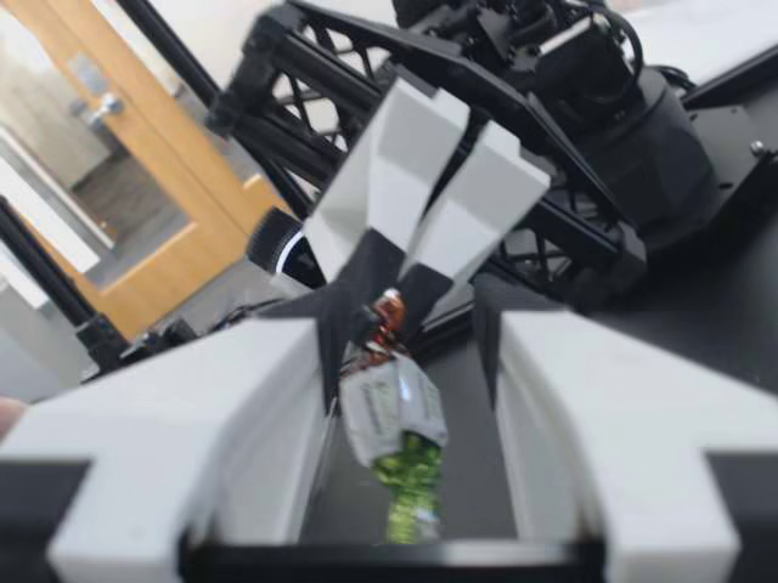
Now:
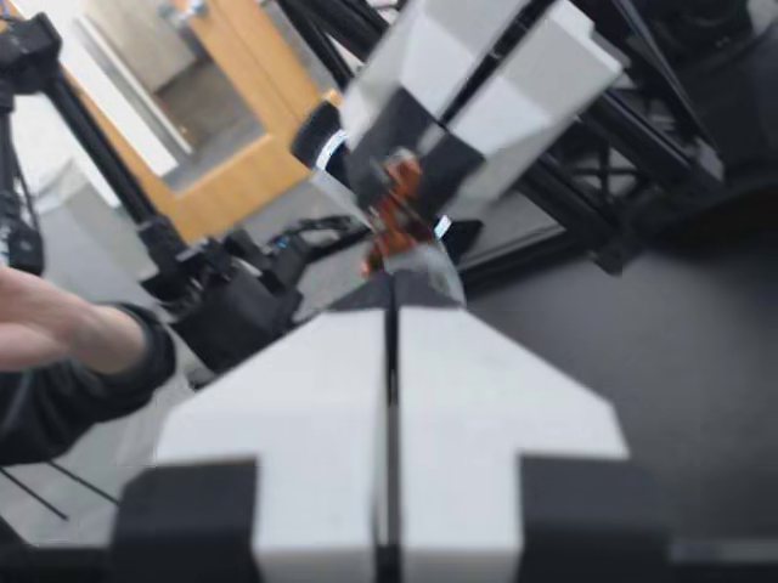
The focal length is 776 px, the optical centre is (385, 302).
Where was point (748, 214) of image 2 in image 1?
[668, 264]
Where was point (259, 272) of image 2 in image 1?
hidden
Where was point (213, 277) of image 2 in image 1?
hidden
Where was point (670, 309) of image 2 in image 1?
hidden
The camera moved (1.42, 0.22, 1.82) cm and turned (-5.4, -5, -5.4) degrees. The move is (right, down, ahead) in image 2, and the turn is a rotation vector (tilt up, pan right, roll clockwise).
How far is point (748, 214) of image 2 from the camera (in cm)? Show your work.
Match in image 1: (668, 264)
Lens distortion: small
Without the rotation = (668, 264) rotated by (5.4, 5, 5.4) degrees = (756, 219)
Disparity in x = 756 − 748 = 8 px, too small to triangulate
Estimated depth ≈ 53.9 cm
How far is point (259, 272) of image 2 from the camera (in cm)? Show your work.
Match in image 1: hidden, so can't triangulate
Estimated depth ≈ 90.9 cm
